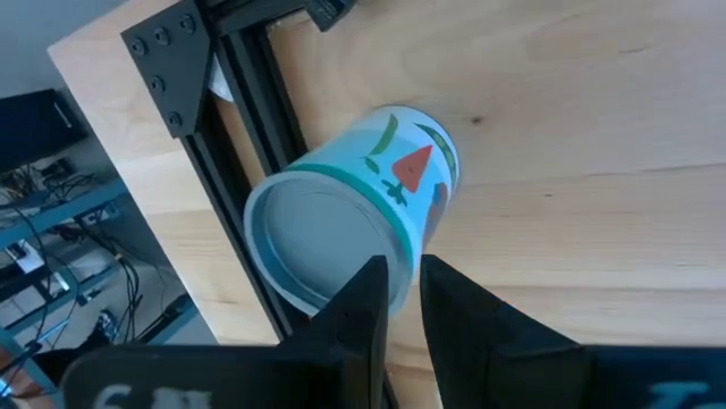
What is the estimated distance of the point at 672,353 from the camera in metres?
0.04

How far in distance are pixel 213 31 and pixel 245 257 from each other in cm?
15.0

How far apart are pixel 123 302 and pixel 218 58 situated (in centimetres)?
237.1

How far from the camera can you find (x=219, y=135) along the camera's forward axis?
0.23m

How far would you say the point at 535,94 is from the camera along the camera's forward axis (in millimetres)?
151

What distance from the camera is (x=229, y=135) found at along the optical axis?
0.769 ft

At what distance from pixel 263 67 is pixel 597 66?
5.95 inches

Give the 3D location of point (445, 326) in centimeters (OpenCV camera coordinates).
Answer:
(1.7, 2.5, 7.9)

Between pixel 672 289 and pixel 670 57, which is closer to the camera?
pixel 670 57

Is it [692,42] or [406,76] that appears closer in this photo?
[692,42]

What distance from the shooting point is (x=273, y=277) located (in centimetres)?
14.3

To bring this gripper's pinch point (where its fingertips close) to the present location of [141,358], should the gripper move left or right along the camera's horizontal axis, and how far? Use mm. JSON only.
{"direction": "left", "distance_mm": 32}

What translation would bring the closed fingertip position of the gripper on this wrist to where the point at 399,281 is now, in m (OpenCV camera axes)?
(0.001, 0.005, 0.010)

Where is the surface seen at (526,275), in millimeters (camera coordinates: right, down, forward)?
(86, 36, 196)

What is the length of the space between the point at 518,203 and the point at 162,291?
83.79 inches

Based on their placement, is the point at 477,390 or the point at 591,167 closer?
the point at 477,390

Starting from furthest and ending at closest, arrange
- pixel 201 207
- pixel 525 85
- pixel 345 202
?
pixel 201 207 > pixel 525 85 > pixel 345 202

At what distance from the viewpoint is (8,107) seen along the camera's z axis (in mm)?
1352

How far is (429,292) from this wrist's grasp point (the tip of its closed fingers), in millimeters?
19

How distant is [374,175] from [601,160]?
10.2cm

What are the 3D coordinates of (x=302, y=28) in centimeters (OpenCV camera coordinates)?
(-3.2, -8.9, 18.1)

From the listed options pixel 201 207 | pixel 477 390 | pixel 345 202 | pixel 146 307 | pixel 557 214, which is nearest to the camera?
pixel 477 390

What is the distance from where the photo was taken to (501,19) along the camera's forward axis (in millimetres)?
143

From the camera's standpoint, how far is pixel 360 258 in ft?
0.43

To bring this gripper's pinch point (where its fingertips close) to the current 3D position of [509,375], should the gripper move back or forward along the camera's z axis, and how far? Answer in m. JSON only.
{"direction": "back", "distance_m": 0.058}

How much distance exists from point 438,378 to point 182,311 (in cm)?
161.0

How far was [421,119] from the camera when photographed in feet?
0.55
